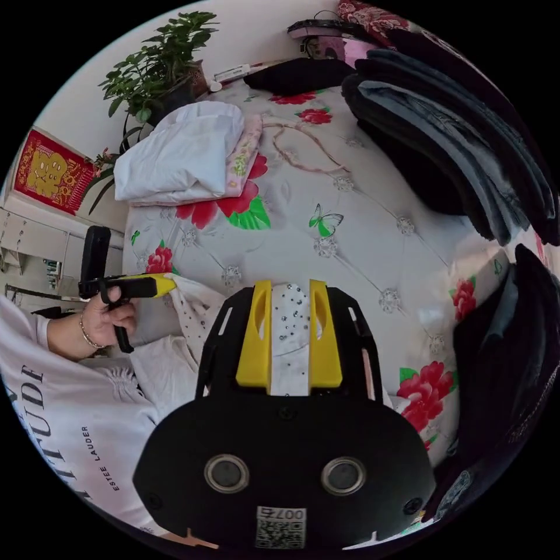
Question: does the camera sit more than 6 inches from the spot at (368, 181)
Answer: Yes

Question: Tell me the distance from the viewpoint to the spot at (163, 384).
Answer: 10.1 inches

Question: Tell me the distance from the viewpoint to the spot at (220, 179).
Answer: 9.6 inches

Question: how far away is the spot at (368, 181) from the spot at (391, 260)
Answer: 6.5 inches

